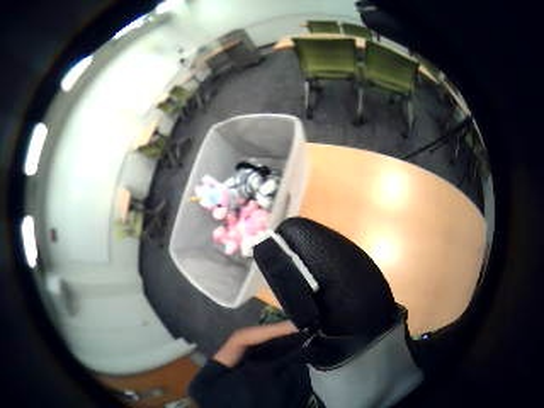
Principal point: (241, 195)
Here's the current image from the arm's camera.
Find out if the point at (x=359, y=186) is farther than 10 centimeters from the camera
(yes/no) yes
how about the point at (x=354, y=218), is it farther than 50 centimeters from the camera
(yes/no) no
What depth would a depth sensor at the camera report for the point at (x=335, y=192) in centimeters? 28.0
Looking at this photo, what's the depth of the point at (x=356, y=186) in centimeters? 25.7
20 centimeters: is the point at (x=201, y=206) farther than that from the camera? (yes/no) yes
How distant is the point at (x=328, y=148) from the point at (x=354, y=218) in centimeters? 19.6
